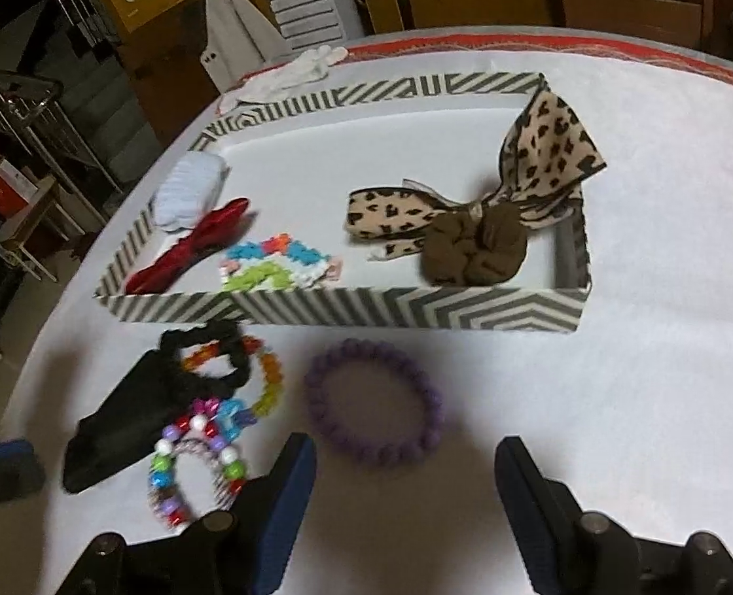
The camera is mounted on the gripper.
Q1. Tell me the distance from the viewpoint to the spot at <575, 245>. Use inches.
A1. 7.0 in.

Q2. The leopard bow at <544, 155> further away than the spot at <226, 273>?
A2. No.

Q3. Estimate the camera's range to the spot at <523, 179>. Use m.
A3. 0.180 m.

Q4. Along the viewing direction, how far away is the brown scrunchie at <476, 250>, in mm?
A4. 190 mm.

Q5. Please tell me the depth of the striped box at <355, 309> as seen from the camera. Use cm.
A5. 19.8 cm.

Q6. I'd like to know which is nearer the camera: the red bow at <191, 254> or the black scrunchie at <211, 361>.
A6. The black scrunchie.

